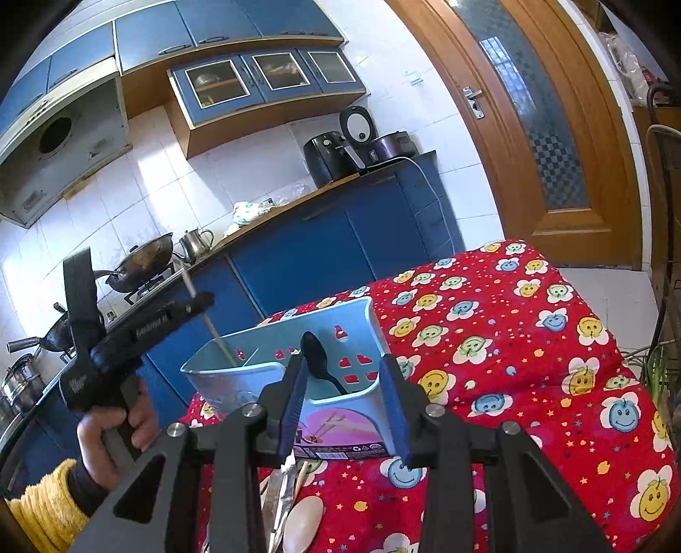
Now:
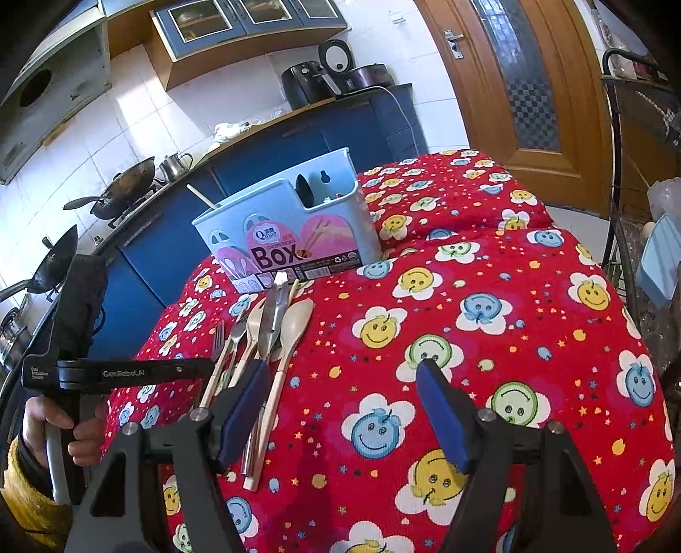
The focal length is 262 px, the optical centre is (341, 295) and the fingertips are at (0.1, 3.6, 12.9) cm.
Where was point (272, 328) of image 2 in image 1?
[274, 528]
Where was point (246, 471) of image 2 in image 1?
out of view
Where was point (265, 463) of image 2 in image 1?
out of view
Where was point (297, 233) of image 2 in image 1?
[303, 421]
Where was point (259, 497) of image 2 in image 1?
out of view
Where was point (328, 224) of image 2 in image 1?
[343, 419]
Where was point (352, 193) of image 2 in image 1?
[373, 387]
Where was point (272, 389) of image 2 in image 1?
out of view
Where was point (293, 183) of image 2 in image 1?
[298, 345]
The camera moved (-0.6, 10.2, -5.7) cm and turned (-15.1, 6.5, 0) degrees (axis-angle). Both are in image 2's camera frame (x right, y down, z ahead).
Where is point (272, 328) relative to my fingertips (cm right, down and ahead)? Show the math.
Match in image 1: (274, 528)
Lens distortion: too large to triangulate
Depth ~ 21.5 cm
Right of the camera ~ -5.9 cm
Down from the camera ~ 2.8 cm
Offset = (right, down, depth) - fingertips = (-5.9, 2.8, 21.5) - (0.1, 3.6, 12.9) = (-6.0, -0.8, 8.6) cm
If I closed now, would that point be between the fingertips? no
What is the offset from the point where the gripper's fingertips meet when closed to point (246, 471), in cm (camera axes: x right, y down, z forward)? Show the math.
Match in image 1: out of view, so can't triangulate
Depth ~ 11.8 cm
Right of the camera ~ -5.5 cm
Down from the camera ~ 10.1 cm
Offset = (right, down, depth) - fingertips = (-5.5, 10.1, 11.8) - (0.1, 3.6, 12.9) = (-5.6, 6.5, -1.1) cm
If I closed now, would that point be between the fingertips? no
